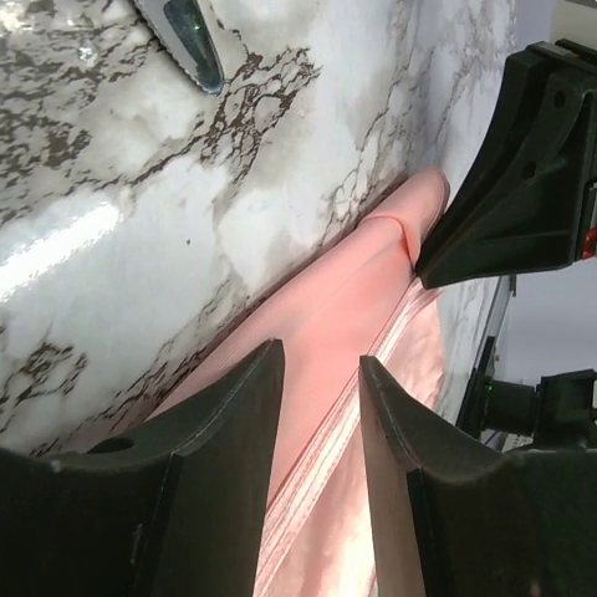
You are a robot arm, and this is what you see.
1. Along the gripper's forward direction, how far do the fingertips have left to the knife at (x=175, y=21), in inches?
about 1.2 inches
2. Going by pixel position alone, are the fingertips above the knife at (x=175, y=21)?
no
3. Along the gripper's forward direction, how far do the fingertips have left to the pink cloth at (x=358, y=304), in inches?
about 2.0 inches
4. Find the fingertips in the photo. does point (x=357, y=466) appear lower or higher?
lower
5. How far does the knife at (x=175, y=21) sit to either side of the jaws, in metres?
0.027 metres left
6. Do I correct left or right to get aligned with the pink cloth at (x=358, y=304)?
right
